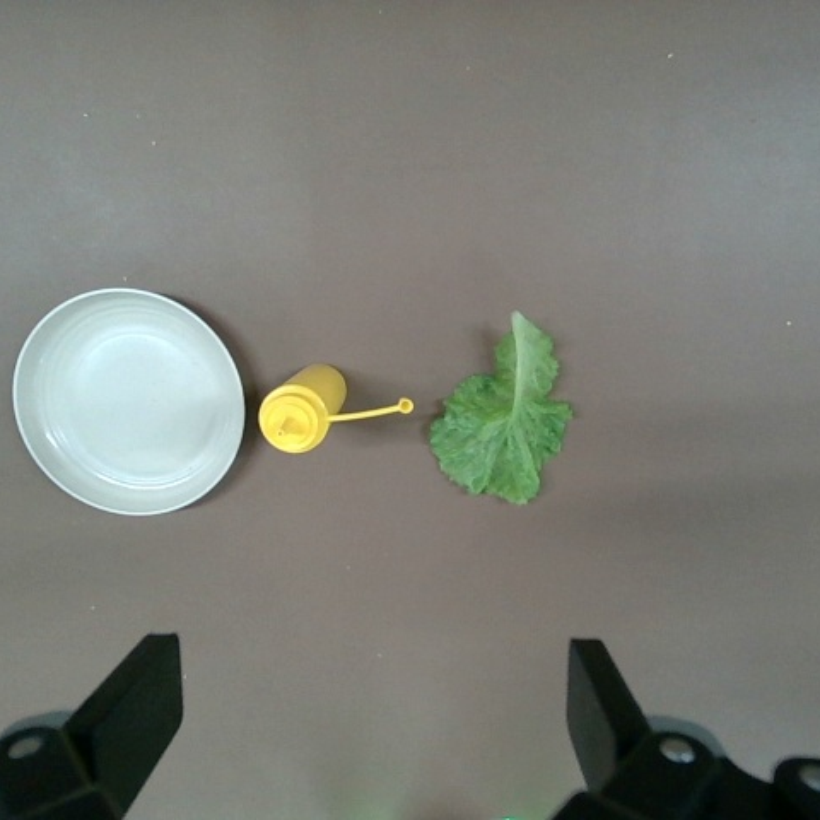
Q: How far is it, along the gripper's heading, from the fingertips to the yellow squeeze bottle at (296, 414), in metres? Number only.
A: 0.28
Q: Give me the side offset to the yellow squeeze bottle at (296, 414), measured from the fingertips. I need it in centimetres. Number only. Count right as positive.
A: -7
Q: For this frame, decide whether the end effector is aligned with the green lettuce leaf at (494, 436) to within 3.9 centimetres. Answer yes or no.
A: No
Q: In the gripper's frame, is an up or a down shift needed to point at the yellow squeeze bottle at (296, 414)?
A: up
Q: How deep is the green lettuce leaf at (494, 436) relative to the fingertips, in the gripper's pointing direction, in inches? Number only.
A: 16
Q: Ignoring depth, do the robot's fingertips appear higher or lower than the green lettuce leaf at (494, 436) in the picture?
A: Lower
